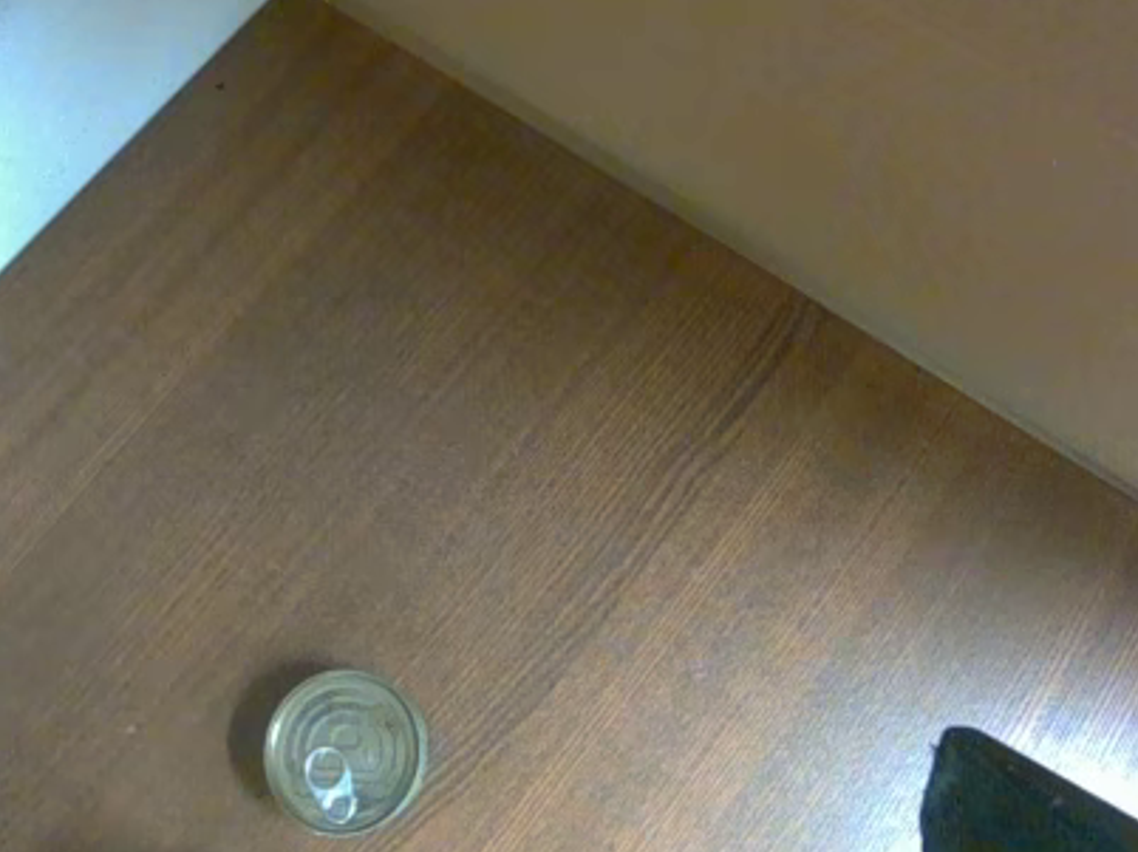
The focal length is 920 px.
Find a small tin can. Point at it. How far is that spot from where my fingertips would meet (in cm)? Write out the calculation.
Where the fingertips would meet: at (454, 778), depth ≈ 9.5 cm
Small tin can: at (343, 751), depth ≈ 43.6 cm
Ahead = object depth - fingertip depth = 43.6 - 9.5 = 34.1 cm
Right of the fingertips ≈ -5.3 cm
Down from the fingertips ≈ 11.3 cm
Distance = sqrt(ahead^2 + right^2 + down^2) = sqrt(34.1^2 + (-5.3)^2 + 11.3^2) = 36.3 cm
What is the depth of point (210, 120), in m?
0.59
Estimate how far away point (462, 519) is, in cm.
49.8
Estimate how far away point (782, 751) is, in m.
0.45
